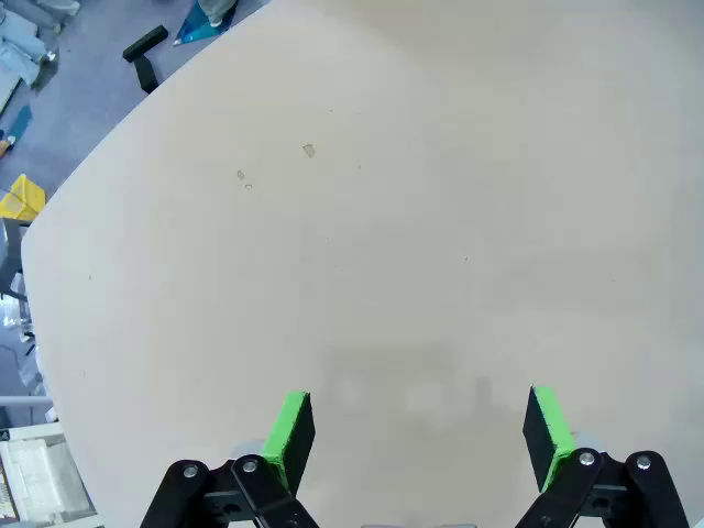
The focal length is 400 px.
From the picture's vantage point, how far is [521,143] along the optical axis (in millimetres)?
244

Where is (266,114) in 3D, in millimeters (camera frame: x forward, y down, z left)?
(304, -126, 68)

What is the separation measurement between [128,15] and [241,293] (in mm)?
2589

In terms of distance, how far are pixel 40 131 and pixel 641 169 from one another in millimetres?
2903

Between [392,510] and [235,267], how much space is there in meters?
0.205

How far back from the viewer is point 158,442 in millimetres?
284

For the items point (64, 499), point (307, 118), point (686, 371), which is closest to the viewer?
point (686, 371)

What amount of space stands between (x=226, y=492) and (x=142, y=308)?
0.260m

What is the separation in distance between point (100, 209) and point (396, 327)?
1.028 ft

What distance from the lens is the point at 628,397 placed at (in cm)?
19.8

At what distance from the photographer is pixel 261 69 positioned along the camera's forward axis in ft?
1.034

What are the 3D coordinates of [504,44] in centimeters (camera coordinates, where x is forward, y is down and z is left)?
(25.8, -17.4, -12.0)

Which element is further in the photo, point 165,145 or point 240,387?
point 165,145

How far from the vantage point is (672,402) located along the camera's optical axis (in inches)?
7.36

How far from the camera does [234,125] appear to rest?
12.25 inches

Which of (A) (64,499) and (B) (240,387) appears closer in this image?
(B) (240,387)

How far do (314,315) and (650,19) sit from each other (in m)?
0.387

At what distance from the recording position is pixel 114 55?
1.777 metres

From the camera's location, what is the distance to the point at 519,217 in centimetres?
23.7

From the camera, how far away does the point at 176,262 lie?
304mm

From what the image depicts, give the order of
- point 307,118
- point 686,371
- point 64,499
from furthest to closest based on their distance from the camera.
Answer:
point 64,499 > point 307,118 > point 686,371

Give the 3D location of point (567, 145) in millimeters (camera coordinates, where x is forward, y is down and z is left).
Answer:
(235, -84, -148)

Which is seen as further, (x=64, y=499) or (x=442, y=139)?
(x=64, y=499)
